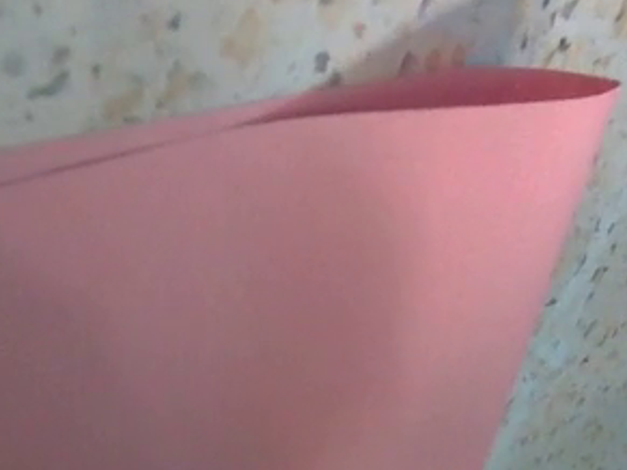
The distance between the lens and point x=399, y=227 is 0.081 m.
Of the sheet at x=39, y=406 and point x=617, y=188, the more remote from the camera is point x=617, y=188.
The distance between the lens and point x=518, y=270 is 0.104 m.
Point x=266, y=460 appears at a camera distance of 0.082 m.
The distance from the camera to point x=533, y=3 is 0.091 m.
The distance between the lens and point x=531, y=132 is 0.091 m.
